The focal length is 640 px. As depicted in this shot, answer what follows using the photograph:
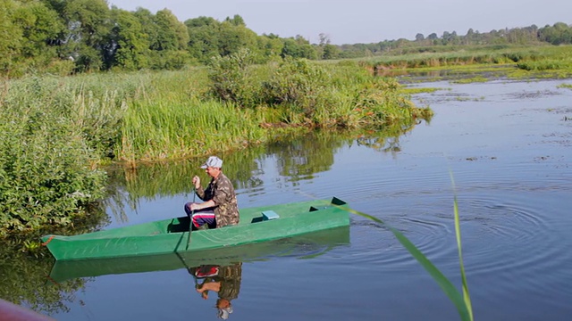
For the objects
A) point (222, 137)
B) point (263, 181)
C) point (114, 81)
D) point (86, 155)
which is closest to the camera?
point (86, 155)

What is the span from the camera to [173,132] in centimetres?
1759

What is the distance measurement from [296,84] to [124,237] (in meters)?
14.3

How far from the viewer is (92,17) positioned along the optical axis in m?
58.6

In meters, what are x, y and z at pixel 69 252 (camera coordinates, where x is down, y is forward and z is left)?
(1.30, 8.96, 3.05)

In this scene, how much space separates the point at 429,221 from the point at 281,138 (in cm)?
1147

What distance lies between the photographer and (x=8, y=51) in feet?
104

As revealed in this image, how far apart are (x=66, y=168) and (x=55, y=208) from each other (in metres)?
0.72

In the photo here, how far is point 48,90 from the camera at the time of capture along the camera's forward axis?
14.9m

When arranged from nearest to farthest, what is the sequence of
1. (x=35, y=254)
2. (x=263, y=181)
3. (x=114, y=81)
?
(x=35, y=254), (x=263, y=181), (x=114, y=81)

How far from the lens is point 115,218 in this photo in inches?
472

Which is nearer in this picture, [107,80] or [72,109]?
[72,109]

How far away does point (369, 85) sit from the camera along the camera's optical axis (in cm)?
2759

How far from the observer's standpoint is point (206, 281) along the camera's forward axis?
8.27 metres

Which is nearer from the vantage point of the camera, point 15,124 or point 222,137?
point 15,124

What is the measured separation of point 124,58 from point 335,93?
118 feet

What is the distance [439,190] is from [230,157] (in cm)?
728

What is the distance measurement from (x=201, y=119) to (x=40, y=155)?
7.61m

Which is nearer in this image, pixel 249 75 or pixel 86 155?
pixel 86 155

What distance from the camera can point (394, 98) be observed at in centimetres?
2462

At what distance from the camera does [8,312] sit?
71.1 inches

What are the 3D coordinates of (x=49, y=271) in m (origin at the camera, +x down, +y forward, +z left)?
(1.57, 8.98, 3.34)

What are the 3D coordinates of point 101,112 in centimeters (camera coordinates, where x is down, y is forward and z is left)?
(-123, 1631, 473)
